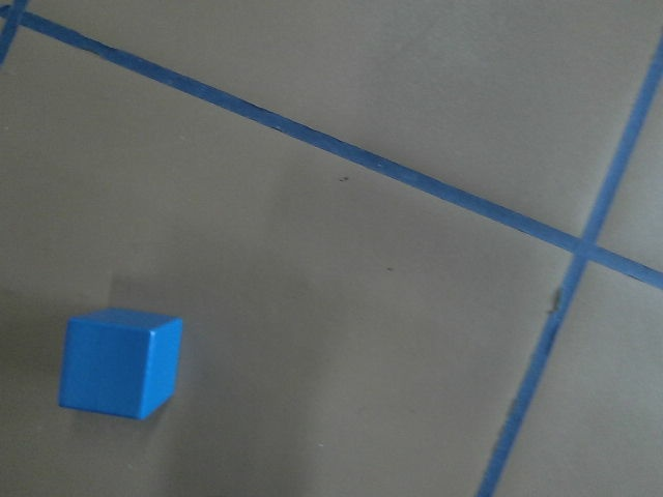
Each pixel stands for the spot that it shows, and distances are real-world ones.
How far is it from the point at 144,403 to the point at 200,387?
0.057 meters

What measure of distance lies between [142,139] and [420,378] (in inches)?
9.42

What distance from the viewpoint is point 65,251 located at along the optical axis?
1.031ft

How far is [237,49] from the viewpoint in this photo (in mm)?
313

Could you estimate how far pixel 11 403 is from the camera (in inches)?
12.41

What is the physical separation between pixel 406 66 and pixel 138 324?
8.98 inches

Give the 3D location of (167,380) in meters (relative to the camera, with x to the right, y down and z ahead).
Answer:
(-0.102, 0.082, 0.295)

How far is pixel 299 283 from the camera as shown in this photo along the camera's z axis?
1.027ft

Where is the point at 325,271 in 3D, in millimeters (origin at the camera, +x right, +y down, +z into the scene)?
(-5, 16, 313)

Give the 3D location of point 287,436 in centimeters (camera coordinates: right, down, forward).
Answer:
(-3.0, 12.4, 31.3)

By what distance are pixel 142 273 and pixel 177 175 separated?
0.069 meters

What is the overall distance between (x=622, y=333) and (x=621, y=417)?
5.4cm

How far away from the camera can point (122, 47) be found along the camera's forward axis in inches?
12.37

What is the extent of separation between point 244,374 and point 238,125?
16.3 centimetres

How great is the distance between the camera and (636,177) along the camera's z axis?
1.010 ft

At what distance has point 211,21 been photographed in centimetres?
31.3

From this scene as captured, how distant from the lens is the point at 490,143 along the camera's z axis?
309 millimetres

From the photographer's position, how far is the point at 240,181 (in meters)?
0.313
